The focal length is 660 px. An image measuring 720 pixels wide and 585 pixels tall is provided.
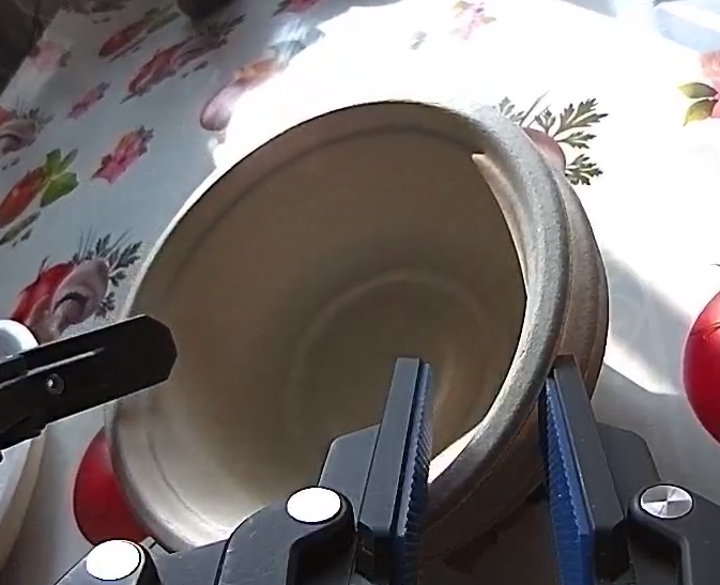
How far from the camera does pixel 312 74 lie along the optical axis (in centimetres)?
38.0

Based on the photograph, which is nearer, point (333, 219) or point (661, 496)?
point (661, 496)

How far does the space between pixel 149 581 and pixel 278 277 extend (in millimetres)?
138

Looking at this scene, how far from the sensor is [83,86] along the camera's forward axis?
24.21 inches

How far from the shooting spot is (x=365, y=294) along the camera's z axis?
20.2 cm

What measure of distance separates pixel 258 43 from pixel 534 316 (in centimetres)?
39.5

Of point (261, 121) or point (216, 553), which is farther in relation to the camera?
point (261, 121)

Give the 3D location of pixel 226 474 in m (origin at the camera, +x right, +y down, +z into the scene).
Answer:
(-0.038, 0.051, 0.178)

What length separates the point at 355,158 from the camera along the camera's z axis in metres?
0.190

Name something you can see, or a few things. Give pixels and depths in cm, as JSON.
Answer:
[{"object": "bowl beneath", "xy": [587, 272], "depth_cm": 12.7}]

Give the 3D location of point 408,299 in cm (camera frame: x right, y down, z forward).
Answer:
(1.4, 0.2, 19.4)

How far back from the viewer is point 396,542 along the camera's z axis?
79 mm

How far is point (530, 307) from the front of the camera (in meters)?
0.122

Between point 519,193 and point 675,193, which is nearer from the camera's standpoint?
point 519,193

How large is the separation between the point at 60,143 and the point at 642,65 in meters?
0.485

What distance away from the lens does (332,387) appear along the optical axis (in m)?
0.198

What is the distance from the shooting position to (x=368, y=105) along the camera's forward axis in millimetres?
180

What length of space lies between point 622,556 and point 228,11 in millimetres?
561
